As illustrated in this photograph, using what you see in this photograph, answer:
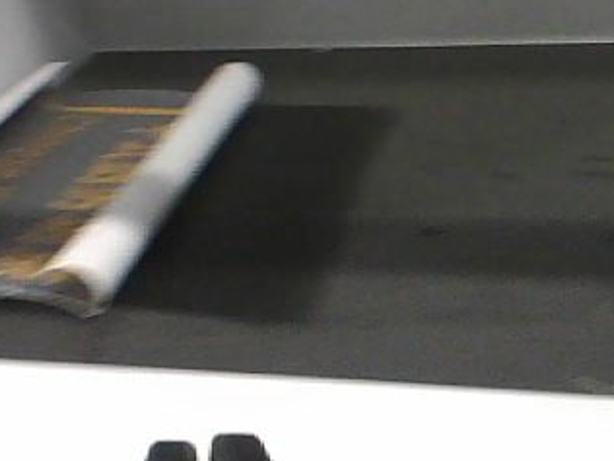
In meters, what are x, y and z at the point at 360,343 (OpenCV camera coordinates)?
(0.026, 0.055, 0.472)

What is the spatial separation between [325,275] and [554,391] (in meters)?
0.156

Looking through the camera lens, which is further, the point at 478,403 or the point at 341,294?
the point at 341,294

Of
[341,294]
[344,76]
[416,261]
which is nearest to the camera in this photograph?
[341,294]

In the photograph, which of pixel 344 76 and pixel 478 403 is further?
pixel 344 76

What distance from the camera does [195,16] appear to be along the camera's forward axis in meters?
1.110

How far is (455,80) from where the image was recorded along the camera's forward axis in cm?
96.1

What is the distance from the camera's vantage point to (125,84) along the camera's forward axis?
0.991 m

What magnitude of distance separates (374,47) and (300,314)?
651mm

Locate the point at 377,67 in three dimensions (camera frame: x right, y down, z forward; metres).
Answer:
(0.072, -0.170, 1.019)

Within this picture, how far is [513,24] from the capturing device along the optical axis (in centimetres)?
108.9

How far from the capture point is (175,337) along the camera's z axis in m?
0.486

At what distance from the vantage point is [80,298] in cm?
49.5

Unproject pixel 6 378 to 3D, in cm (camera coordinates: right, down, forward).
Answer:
(-13.2, 6.5, 41.2)

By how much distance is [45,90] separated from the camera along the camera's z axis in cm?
91.9

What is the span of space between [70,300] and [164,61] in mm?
618

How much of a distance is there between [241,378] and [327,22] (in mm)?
732

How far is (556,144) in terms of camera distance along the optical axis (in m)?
0.766

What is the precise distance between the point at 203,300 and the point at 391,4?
2.136 ft

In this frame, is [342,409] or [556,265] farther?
[556,265]

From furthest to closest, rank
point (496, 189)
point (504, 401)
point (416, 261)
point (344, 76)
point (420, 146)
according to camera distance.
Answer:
point (344, 76), point (420, 146), point (496, 189), point (416, 261), point (504, 401)

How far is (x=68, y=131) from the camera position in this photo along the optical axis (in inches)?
32.21

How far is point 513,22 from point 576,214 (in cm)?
50.4
